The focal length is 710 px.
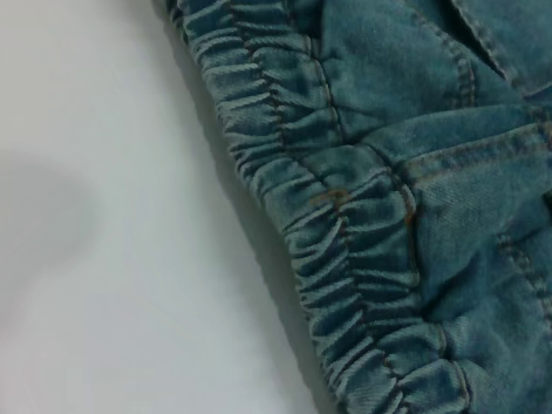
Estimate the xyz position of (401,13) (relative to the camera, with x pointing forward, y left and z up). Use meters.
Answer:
(0.307, -0.054, 0.083)

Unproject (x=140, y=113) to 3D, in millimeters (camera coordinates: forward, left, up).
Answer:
(264, 50, 35)

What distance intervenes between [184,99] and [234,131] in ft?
0.09

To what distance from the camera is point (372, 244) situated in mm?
258

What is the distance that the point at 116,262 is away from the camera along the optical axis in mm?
240

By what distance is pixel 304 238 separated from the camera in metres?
0.25

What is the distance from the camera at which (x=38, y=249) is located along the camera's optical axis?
0.23 metres

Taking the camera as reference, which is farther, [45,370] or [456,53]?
[456,53]

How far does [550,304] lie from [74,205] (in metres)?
0.19

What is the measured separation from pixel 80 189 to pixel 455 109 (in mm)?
157

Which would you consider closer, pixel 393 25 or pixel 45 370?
pixel 45 370

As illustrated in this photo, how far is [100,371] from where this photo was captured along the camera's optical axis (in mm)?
226

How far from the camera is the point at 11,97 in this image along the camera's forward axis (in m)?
0.25

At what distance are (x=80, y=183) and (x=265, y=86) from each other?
0.257 feet

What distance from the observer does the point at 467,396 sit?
0.26m

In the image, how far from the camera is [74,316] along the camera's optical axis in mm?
229

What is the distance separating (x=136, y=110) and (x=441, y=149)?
117 mm

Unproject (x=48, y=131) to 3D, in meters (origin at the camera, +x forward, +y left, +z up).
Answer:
(0.247, 0.079, 0.026)

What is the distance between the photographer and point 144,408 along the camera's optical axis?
0.745 ft

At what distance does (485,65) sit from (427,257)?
4.17 inches
